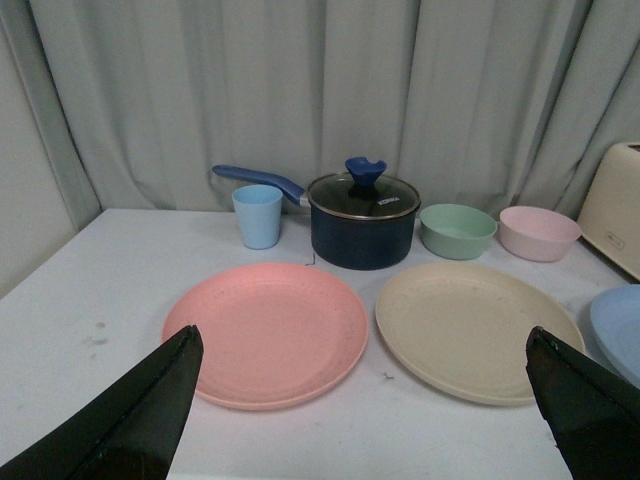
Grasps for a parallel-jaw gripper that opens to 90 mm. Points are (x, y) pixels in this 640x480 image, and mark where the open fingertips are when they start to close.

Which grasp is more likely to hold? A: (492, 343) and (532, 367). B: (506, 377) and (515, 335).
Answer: A

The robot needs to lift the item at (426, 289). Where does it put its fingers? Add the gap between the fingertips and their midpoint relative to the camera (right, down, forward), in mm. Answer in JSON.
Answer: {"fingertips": [[493, 338], [529, 350]], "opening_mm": 39, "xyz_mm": [220, 113, 455]}

